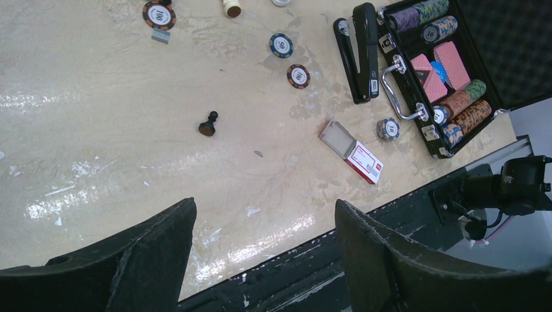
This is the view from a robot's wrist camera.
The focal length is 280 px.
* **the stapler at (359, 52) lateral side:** right
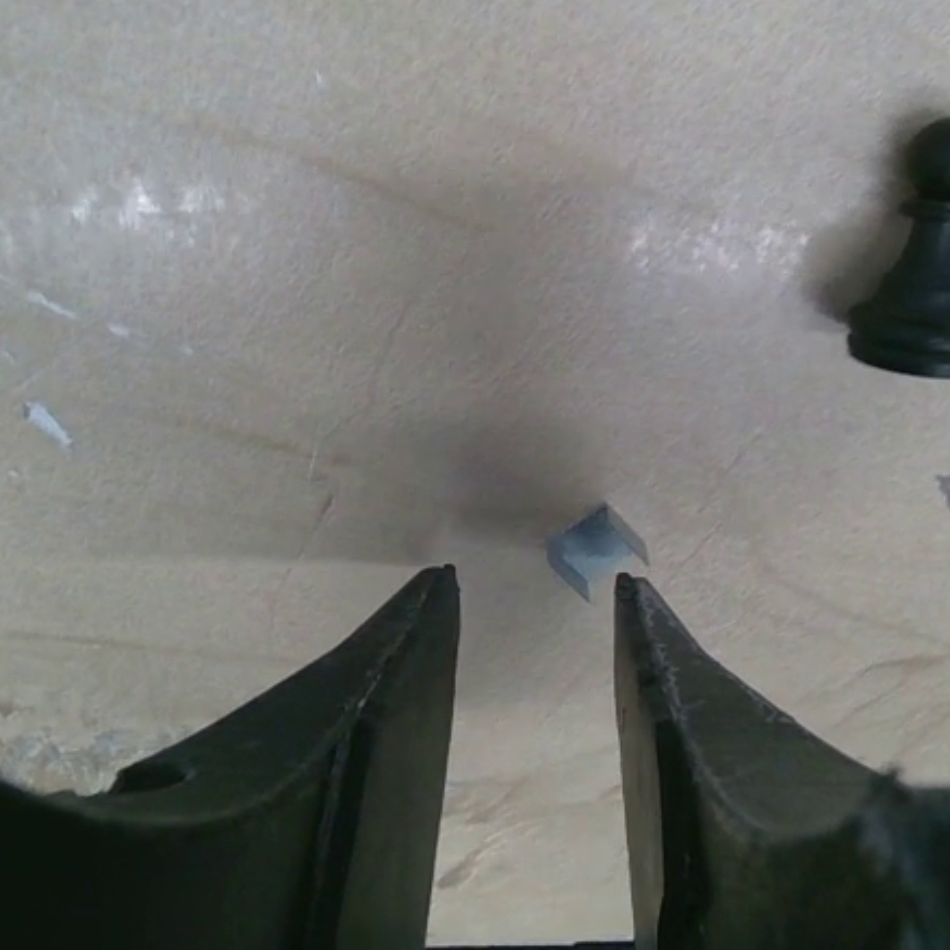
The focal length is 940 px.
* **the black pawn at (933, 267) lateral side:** right
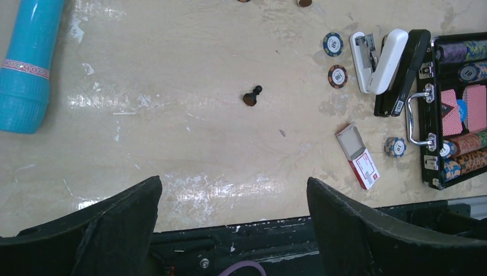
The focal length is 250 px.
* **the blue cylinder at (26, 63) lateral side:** left
